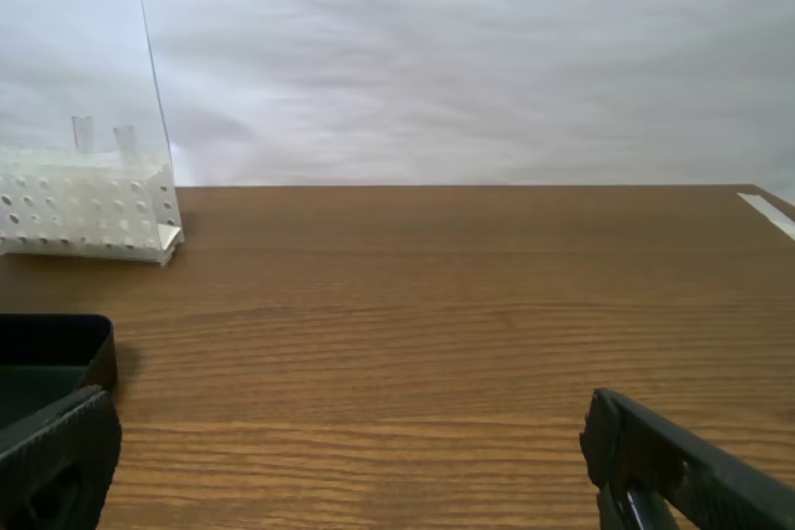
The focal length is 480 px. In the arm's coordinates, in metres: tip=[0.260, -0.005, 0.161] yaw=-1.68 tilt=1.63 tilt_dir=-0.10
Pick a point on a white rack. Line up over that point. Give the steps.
White rack: pixel (72, 206)
Spot straight below the gripper: below the image
Offset right in the image ≈ -0.282 m
Offset up in the image ≈ 0.323 m
Image right, in the arm's axes = (cos(yaw), sin(yaw)) = (cos(-1.68), sin(-1.68)) = (-0.109, -0.994)
Image up, in the arm's axes = (-sin(yaw), cos(yaw)) = (0.994, -0.109)
Move = offset right × image right + offset up × image up = -0.282 × (-0.109, -0.994) + 0.323 × (0.994, -0.109) = (0.352, 0.245) m
Target = tip + move = (0.260, -0.005) + (0.352, 0.245) = (0.612, 0.240) m
Distance to move = √(0.352² + 0.245²) = 0.429 m
Lined up to begin with (within 0.02 m)? 0.429 ≥ 0.02, so no
